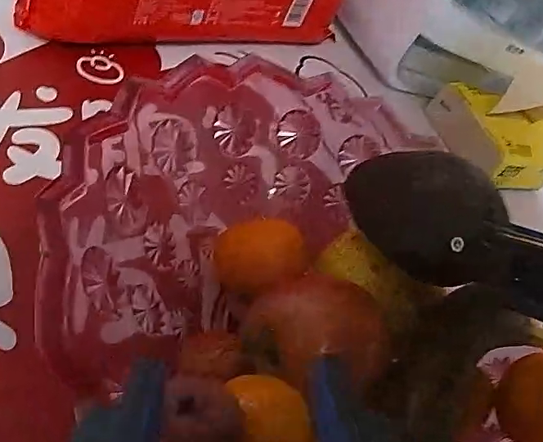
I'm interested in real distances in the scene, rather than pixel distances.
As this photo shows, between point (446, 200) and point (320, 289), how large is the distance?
6.2 centimetres

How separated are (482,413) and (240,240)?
14.1 cm

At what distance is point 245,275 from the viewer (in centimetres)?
22.4

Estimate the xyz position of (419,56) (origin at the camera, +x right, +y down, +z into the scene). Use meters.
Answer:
(0.143, -0.156, 0.449)

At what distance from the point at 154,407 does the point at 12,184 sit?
0.618 ft

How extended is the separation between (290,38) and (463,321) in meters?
0.313

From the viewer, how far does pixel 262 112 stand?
0.276 metres

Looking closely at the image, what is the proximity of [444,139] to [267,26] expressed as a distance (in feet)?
0.665

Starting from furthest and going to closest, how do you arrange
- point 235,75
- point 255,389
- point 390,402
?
1. point 235,75
2. point 390,402
3. point 255,389

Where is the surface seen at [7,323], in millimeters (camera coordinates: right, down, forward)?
(-115, 44, 195)

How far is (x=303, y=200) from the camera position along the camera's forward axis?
0.983 ft

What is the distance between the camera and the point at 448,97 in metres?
0.462

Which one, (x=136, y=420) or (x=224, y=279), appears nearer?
(x=136, y=420)

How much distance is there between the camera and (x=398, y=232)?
0.196 metres

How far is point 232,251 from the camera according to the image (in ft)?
0.750

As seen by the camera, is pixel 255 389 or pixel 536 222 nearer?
pixel 255 389

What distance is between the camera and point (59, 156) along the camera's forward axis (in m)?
0.260

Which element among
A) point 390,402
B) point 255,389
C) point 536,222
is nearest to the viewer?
point 255,389

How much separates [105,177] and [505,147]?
363 mm

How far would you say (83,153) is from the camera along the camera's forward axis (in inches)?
7.09

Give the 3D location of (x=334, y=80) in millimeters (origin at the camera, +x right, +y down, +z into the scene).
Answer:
(38, -84, 294)

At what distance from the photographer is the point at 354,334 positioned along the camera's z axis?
0.194 meters
